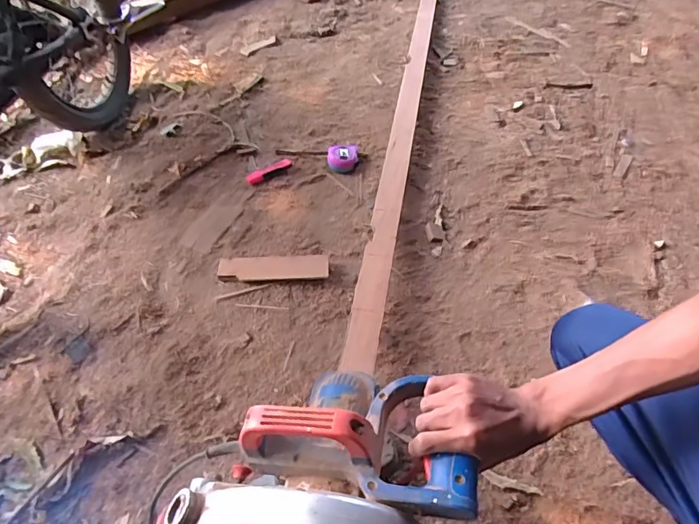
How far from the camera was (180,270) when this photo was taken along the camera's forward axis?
0.936m

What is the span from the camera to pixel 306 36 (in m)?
1.494

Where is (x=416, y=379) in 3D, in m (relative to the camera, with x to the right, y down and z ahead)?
(0.072, 0.126, 0.534)

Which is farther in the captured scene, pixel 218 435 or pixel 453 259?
pixel 453 259

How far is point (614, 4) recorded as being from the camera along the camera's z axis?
5.279 ft

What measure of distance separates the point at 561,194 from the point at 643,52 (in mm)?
726

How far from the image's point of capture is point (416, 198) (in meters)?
1.046

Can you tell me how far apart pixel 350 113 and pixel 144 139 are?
0.497 metres

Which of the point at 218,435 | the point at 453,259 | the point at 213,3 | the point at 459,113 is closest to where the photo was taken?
the point at 218,435

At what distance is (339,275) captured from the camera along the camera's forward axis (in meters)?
0.918

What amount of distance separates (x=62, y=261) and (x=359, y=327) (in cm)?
59.4

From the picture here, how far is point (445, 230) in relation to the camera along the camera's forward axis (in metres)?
0.993

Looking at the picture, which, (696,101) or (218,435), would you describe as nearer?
(218,435)

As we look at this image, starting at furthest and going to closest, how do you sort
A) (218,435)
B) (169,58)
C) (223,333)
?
(169,58) > (223,333) > (218,435)

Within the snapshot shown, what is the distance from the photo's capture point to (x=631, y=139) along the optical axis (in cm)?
119.2

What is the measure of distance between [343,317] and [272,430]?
0.402m

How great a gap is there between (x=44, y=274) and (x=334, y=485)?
0.745 meters

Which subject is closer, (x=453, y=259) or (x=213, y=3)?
(x=453, y=259)

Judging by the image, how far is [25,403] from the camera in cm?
76.1

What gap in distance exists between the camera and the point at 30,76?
0.996m

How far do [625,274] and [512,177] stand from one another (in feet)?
1.051

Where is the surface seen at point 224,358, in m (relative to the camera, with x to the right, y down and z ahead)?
(-0.205, 0.158, 0.818)

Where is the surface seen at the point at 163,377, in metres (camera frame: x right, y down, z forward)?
(-0.293, 0.183, 0.787)
